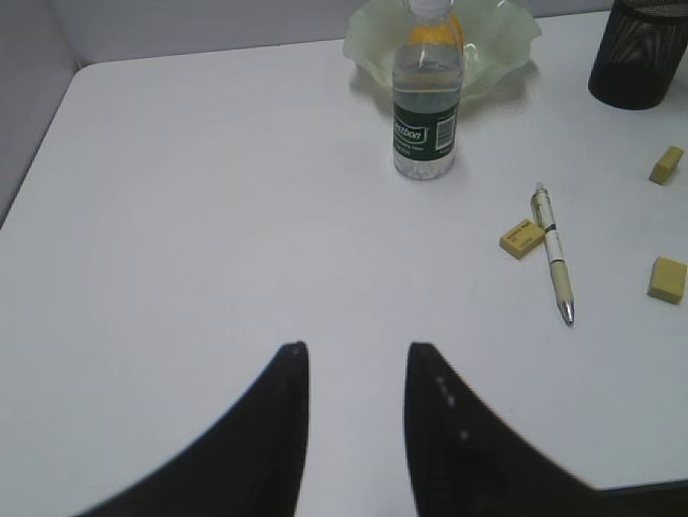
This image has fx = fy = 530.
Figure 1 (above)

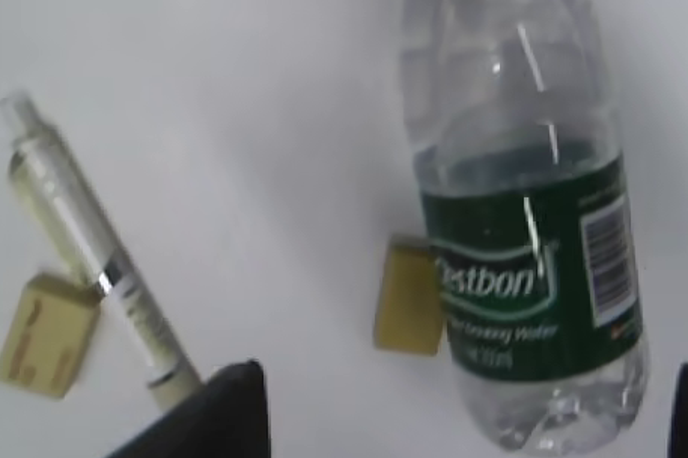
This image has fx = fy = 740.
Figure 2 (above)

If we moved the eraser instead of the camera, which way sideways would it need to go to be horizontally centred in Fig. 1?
left
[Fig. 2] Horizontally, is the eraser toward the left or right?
left
